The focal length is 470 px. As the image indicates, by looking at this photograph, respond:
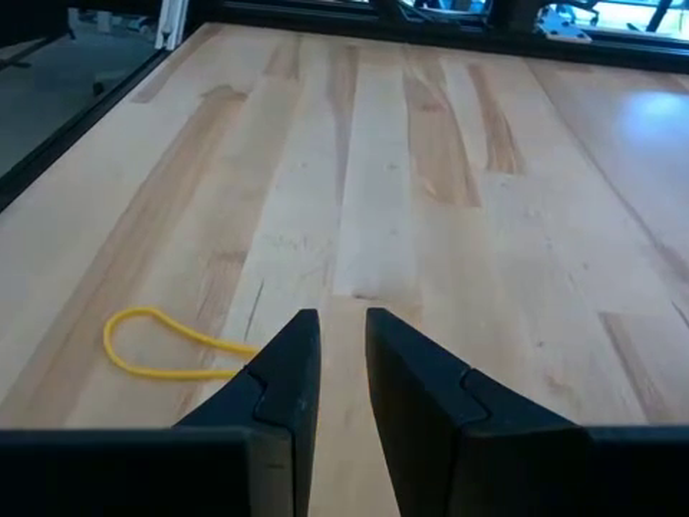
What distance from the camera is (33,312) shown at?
0.647 ft

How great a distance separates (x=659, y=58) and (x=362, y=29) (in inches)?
13.03

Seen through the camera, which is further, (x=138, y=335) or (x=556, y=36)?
(x=556, y=36)

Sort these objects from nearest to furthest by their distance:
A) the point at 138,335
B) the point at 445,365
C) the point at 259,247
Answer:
the point at 445,365 → the point at 138,335 → the point at 259,247

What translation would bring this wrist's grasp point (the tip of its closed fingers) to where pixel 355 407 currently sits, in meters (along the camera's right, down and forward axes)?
(0.002, 0.039, 0.075)

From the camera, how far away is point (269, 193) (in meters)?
0.29

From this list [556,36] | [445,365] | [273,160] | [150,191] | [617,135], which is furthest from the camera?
[556,36]

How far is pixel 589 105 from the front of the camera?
457mm

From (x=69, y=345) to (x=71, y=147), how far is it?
17.5 cm

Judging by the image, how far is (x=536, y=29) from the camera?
545 millimetres

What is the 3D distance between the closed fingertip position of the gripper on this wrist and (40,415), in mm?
131

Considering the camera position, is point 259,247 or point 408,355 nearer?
point 408,355

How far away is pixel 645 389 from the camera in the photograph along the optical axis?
0.686 ft

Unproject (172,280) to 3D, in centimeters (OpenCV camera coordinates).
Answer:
(-8.3, 1.1, 22.3)

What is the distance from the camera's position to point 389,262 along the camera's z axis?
0.830ft

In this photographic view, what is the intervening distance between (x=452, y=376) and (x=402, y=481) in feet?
0.08

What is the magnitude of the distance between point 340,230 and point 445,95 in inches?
9.27

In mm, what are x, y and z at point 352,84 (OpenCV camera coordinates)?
(7, -161, 439)

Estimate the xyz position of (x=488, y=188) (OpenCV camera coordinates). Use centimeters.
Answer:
(9.5, -4.6, 32.3)

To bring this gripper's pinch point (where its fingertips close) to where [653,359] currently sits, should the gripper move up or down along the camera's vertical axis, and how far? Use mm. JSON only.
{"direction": "down", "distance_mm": 27}

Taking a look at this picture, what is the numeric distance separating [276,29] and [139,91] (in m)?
0.23

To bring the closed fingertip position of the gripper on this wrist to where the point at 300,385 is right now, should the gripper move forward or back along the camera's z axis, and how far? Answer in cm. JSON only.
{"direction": "back", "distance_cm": 3.9}

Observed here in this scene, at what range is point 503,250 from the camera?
0.27 meters

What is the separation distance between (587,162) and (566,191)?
54mm

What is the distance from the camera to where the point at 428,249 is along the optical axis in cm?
26.6

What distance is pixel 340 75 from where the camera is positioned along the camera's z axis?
1.482 ft
